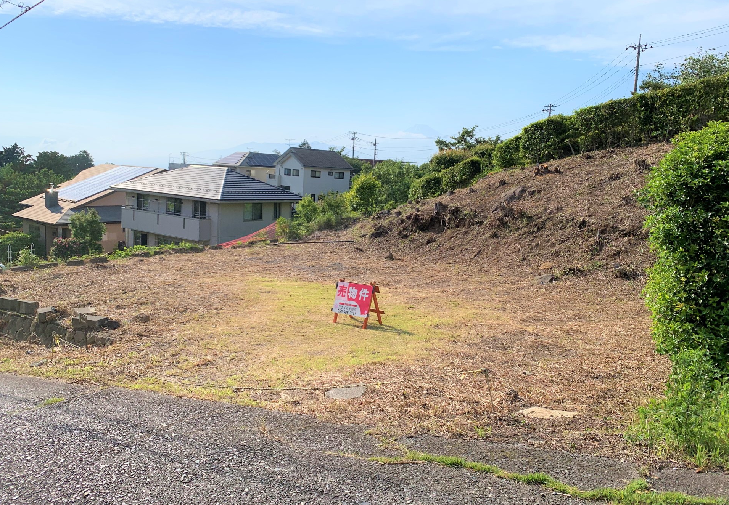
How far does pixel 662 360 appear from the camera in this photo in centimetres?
583

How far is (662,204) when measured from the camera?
453 centimetres

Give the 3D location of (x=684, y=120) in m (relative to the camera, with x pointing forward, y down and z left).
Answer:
(15.31, -3.99, -9.68)

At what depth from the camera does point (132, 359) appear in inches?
250

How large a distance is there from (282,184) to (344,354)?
127 ft

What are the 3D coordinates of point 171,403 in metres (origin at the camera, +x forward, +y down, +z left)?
(4.82, 1.43, 1.83)

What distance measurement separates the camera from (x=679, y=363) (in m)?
4.20

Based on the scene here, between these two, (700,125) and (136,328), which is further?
(700,125)

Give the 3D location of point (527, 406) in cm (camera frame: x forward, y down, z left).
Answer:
(463, 141, -149)

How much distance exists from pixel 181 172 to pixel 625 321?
80.9 feet

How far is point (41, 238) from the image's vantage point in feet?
94.6

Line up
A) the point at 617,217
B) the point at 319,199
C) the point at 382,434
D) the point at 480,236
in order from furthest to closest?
the point at 319,199
the point at 480,236
the point at 617,217
the point at 382,434

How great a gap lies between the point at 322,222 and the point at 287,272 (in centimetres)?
788

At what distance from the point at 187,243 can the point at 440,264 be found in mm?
8785

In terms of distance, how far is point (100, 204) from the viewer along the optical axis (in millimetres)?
29611

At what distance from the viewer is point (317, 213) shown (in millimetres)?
22041

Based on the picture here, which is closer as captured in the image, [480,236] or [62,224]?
[480,236]

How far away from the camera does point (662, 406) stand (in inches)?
153

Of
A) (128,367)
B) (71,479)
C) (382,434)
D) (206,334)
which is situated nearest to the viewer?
(71,479)

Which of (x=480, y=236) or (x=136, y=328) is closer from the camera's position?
(x=136, y=328)

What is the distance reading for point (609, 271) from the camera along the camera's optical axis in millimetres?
10867

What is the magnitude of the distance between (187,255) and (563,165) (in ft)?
41.2

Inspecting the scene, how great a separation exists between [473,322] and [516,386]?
2.92 meters
